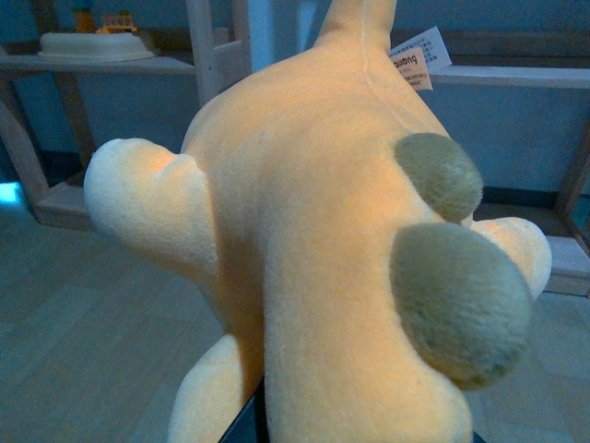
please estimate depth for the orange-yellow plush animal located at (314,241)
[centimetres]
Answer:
6.4 centimetres.
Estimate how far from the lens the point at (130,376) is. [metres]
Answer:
0.690 metres.
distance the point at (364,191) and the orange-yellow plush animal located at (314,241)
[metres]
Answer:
0.012 metres.
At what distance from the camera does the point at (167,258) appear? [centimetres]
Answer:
11.2 centimetres.
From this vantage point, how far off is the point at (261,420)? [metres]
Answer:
0.067 metres.
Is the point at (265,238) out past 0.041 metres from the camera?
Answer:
Yep.
